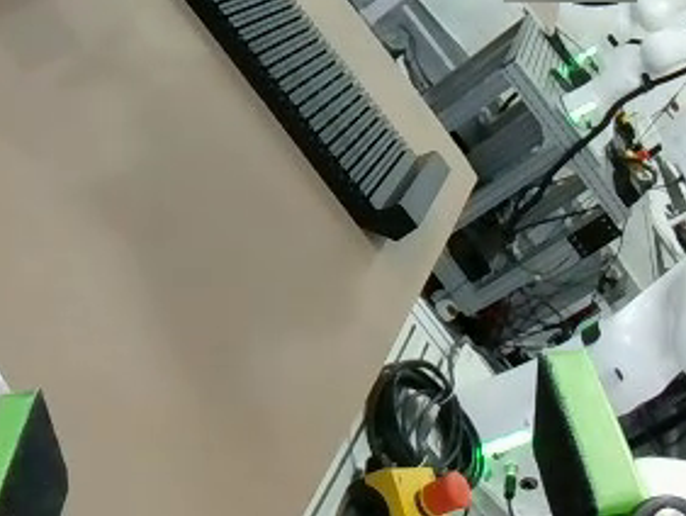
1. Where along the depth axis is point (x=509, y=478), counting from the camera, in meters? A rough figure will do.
1.03m.
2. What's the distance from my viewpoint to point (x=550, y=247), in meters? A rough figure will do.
2.76m.
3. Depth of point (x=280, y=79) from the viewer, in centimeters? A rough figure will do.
83cm.
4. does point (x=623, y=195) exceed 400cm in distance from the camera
No.
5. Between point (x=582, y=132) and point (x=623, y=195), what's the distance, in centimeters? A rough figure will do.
27cm.
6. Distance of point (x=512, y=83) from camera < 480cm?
Yes.
